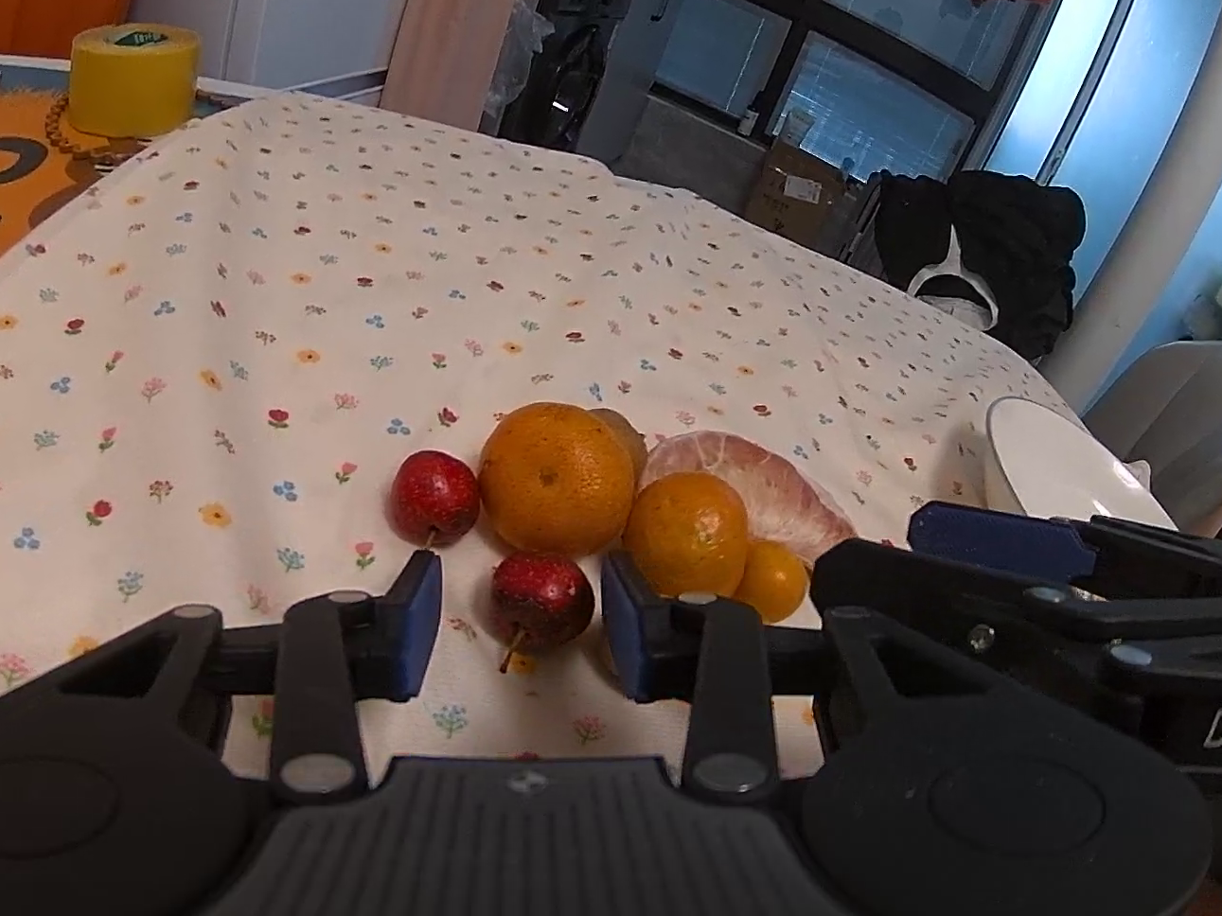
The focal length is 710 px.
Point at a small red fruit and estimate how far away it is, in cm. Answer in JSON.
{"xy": [434, 492], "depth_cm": 17.6}
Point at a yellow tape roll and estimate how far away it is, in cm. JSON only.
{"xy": [130, 73], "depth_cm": 30.5}
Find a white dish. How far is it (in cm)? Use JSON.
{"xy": [1044, 466], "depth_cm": 31.4}
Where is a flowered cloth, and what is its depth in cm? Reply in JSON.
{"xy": [177, 402], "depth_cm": 17.6}
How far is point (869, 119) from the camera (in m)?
2.371
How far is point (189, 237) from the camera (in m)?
0.232
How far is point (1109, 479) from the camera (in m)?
0.313
